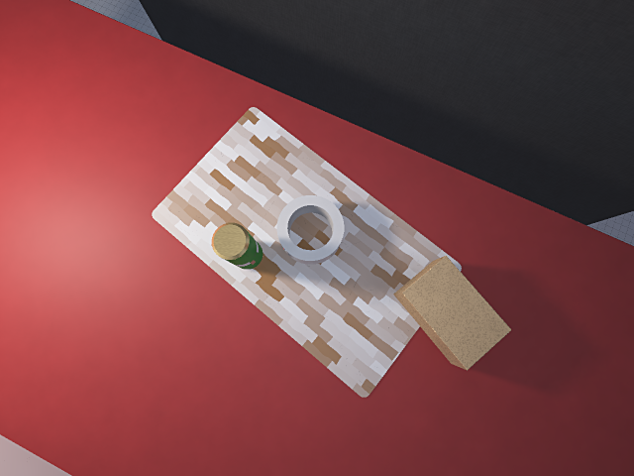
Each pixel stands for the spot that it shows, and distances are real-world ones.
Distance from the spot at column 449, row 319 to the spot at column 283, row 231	29.2 cm
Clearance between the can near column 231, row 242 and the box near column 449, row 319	23.5 cm
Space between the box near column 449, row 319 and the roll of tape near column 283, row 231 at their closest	12.2 cm
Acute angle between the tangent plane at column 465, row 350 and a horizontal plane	0 deg
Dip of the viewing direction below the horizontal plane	79 deg
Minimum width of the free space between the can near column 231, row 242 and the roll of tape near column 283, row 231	3.5 cm
